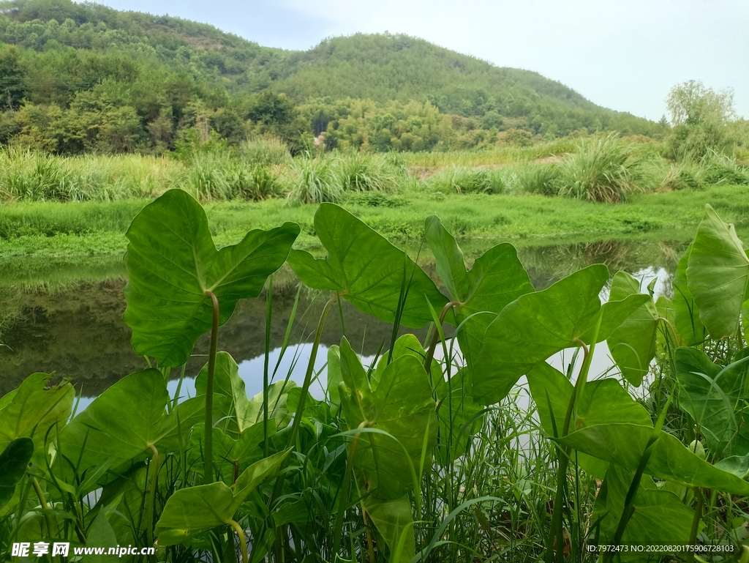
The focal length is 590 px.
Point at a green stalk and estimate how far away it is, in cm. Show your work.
Location: (303, 396)
Endpoints: (271, 505), (334, 295)
Apparent span = sqrt((334 - 271)**2 + (505 - 295)**2) = 219 px
Physical span ~ 46.4 cm
Depth = focal length * physical span / apparent span = 590 * 46.4 / 219 = 125.0 cm
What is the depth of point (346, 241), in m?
1.257
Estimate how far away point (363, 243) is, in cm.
125.9
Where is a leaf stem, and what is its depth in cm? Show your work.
Location: (211, 389)
Endpoints: (208, 482), (213, 293)
Apparent span = sqrt((213 - 208)**2 + (482 - 293)**2) = 189 px
Physical span ~ 37.0 cm
Depth = focal length * physical span / apparent span = 590 * 37.0 / 189 = 115.5 cm
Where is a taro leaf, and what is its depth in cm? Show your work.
Location: (190, 274)
Endpoints: (129, 324), (292, 222)
Apparent span = sqrt((292 - 129)**2 + (324 - 222)**2) = 192 px
Physical span ~ 38.7 cm
Depth = focal length * physical span / apparent span = 590 * 38.7 / 192 = 118.9 cm
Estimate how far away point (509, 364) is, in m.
1.232
